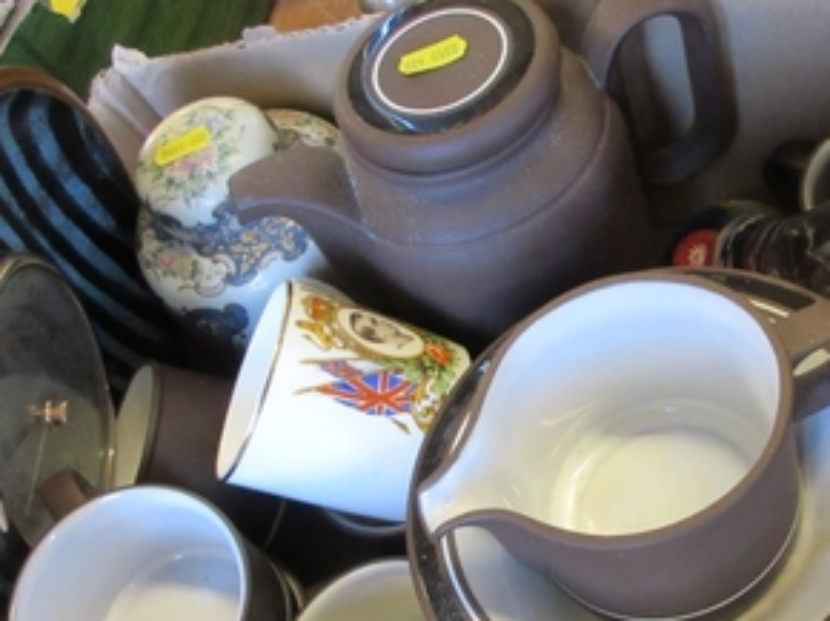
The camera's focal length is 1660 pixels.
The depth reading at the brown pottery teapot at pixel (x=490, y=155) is 68.1 centimeters.
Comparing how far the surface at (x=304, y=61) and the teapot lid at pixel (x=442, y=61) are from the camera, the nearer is the teapot lid at pixel (x=442, y=61).
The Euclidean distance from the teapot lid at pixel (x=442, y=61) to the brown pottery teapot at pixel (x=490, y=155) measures 4.9 centimeters.
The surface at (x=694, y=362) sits 69.5 centimeters from the camera.
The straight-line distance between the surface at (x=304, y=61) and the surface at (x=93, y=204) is 12.8 centimeters.
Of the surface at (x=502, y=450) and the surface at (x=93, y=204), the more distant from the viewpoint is the surface at (x=93, y=204).
